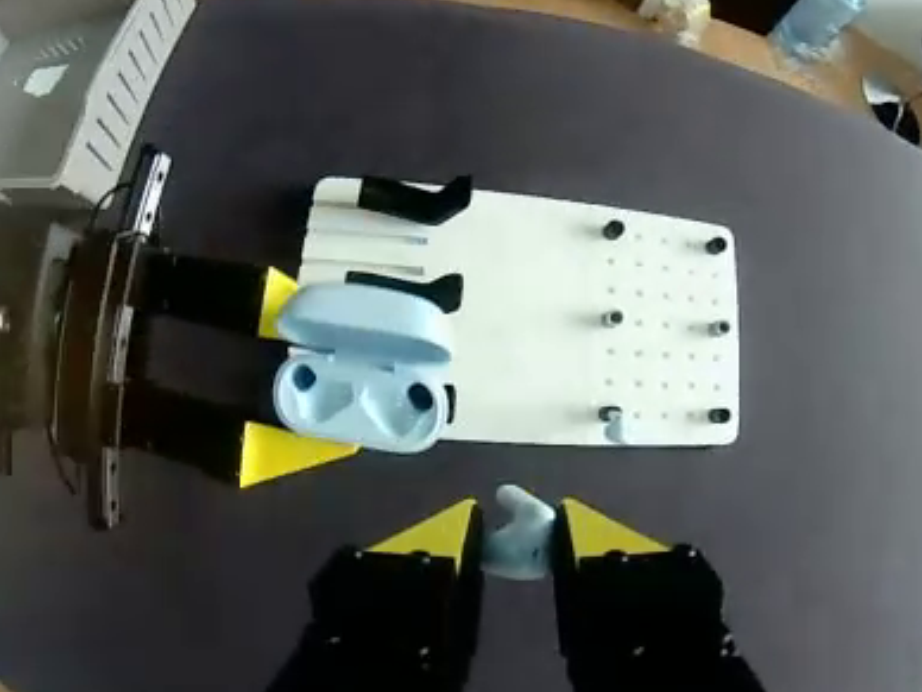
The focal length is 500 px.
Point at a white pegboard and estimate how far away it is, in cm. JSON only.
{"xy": [540, 360], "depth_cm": 30.9}
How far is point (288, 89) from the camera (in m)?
0.315
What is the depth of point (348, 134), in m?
0.318
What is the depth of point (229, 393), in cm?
27.2
